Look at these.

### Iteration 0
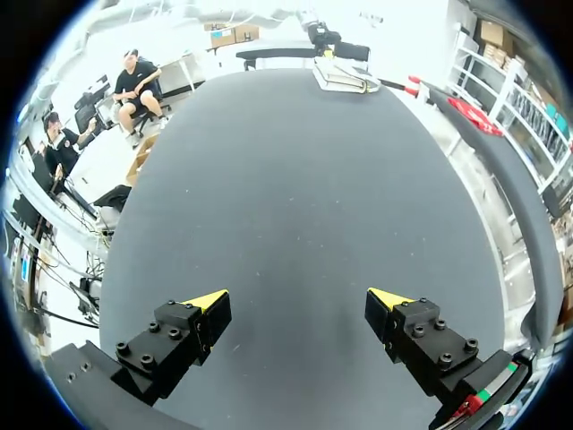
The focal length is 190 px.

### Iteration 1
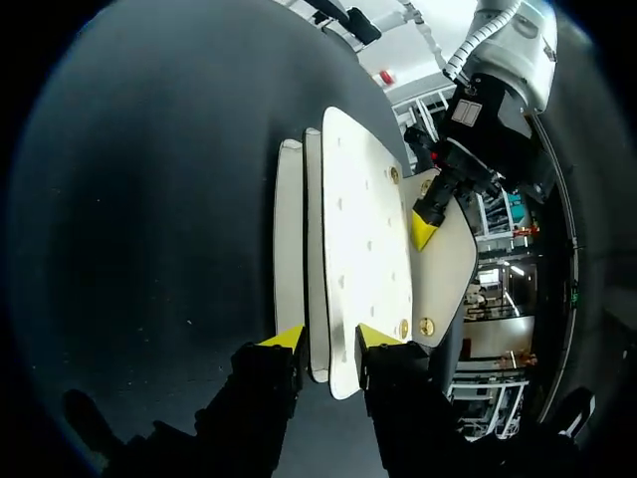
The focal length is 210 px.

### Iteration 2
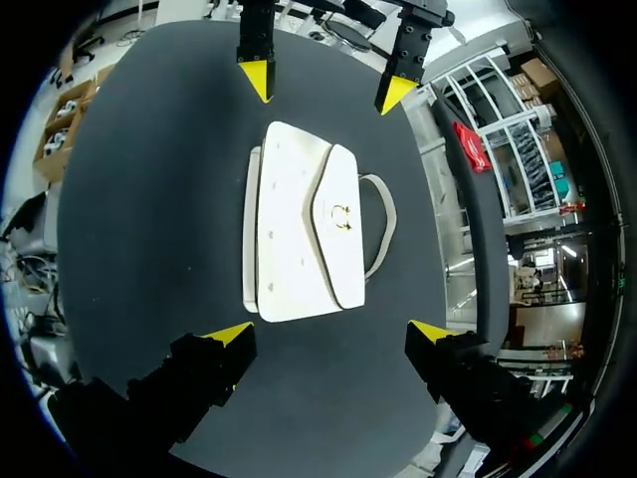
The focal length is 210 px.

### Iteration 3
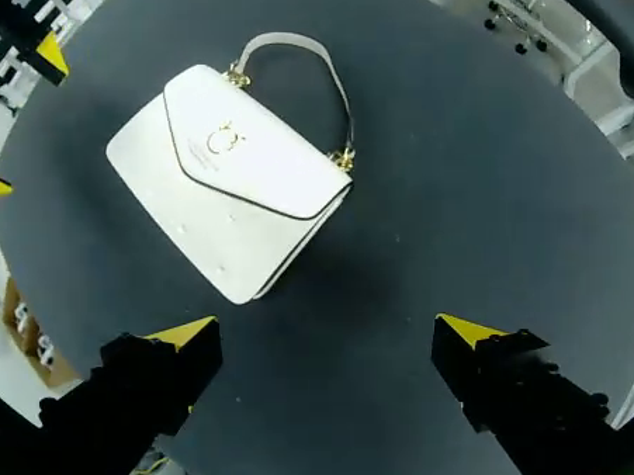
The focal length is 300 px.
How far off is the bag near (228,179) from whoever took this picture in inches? 8.4 inches
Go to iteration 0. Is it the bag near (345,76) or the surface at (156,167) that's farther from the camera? The bag near (345,76)
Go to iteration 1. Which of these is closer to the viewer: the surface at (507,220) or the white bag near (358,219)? The white bag near (358,219)
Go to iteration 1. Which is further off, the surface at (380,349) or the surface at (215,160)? The surface at (215,160)
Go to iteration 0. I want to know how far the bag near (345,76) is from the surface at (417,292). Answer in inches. 22.6 inches
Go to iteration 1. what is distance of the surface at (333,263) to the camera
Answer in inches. 4.5 inches
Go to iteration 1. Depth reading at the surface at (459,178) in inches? 6.1 inches
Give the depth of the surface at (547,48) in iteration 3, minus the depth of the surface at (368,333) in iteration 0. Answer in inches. 36.2 inches
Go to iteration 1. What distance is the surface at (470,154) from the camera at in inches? 5.1 inches
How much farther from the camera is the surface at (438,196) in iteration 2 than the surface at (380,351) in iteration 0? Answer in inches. 78.4 inches
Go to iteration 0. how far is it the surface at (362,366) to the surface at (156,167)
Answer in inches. 17.7 inches
